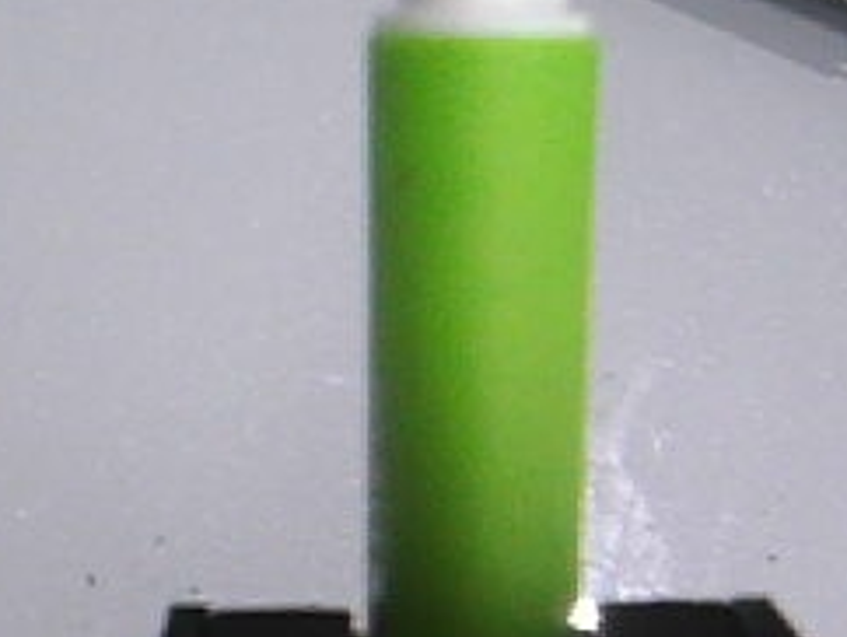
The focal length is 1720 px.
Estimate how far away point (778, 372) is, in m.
0.321
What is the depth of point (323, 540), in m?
0.294
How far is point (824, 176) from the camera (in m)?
0.354
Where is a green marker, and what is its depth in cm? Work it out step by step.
Location: (481, 523)
Edges: (369, 545), (582, 545)
Span in the image = 582 - 369 = 213 px
True span ≈ 1.4 cm
Distance from the camera = focal length * true span / span in the image = 1720 * 1.4 / 213 = 11.3 cm
